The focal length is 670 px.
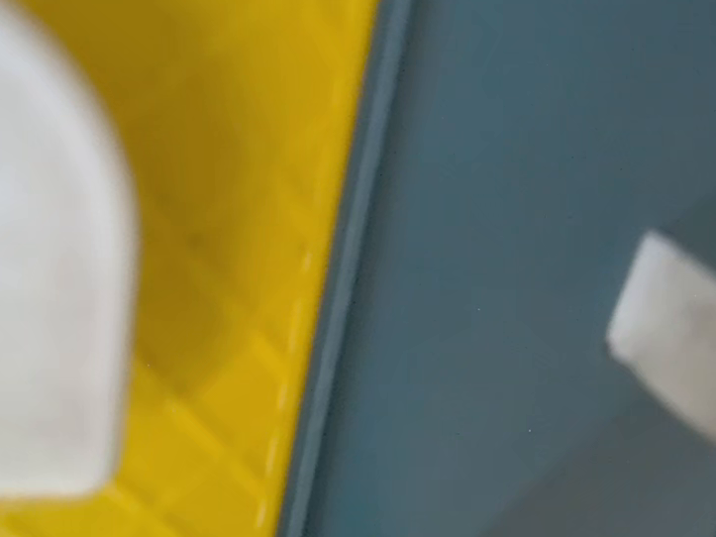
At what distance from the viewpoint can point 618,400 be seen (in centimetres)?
8.1

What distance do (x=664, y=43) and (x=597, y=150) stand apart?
0.011m

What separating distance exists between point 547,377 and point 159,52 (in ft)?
0.172

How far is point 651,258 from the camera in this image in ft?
0.229

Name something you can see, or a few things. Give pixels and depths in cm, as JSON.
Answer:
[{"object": "drawer", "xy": [643, 68], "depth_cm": 6.0}]

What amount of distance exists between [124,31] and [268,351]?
1.26 inches

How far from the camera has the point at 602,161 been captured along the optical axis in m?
0.063

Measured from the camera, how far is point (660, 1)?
0.188ft

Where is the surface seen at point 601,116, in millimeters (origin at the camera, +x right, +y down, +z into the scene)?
(23, -13, 61)

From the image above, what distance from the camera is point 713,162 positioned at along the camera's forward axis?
6.7 cm

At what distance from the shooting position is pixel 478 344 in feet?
0.236

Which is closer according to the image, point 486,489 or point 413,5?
point 413,5

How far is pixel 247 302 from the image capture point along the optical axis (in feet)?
0.215

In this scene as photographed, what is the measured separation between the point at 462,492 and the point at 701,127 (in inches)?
1.87

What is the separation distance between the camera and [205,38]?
0.170ft

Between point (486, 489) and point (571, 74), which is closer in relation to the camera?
point (571, 74)

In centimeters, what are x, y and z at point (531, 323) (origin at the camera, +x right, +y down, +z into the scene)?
(1.9, 0.6, 7.2)
